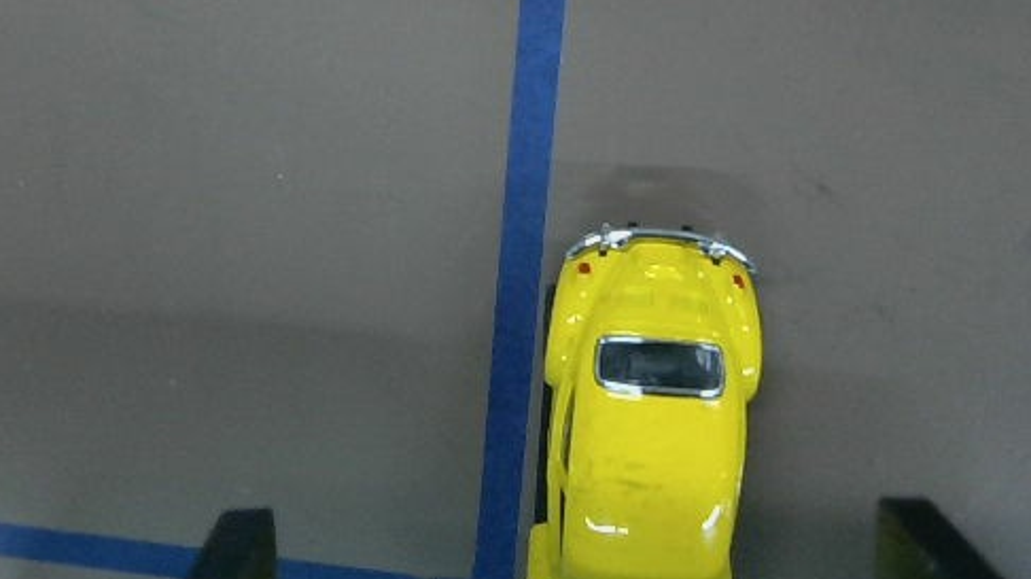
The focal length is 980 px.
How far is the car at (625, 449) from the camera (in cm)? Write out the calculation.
True size ≈ 4.2 cm
Edge pixels: (542, 443), (743, 458)
Apparent size = √((743 − 542)² + (458 − 443)²) = 202 px
Distance = focal length × true size ÷ apparent size = 980 × 4.2 ÷ 202 = 20.4 cm
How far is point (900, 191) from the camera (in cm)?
22.0
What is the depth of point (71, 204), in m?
0.237
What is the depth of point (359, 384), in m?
0.241
